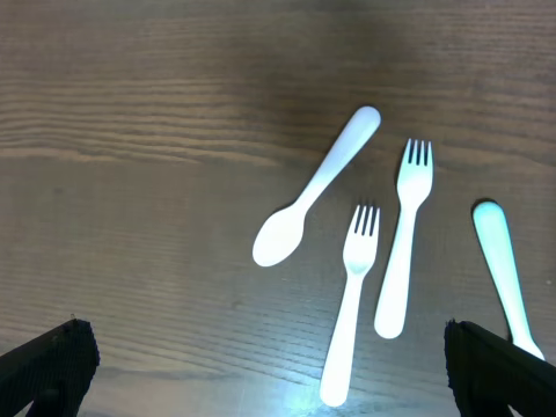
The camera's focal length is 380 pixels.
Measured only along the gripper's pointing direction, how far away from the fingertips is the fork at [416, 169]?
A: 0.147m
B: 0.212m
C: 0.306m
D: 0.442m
B
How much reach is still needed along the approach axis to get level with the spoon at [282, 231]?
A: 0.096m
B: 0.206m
B
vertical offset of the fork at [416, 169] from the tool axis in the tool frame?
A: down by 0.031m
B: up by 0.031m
A
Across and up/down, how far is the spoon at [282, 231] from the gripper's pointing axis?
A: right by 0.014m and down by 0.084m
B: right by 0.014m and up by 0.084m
A
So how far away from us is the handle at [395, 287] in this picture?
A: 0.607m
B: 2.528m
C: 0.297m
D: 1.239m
C
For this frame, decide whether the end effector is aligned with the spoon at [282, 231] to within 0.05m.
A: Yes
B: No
B
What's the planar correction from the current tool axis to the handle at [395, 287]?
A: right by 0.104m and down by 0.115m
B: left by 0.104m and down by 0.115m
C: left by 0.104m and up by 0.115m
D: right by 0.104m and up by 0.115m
A
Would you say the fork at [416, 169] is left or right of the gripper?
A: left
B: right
B
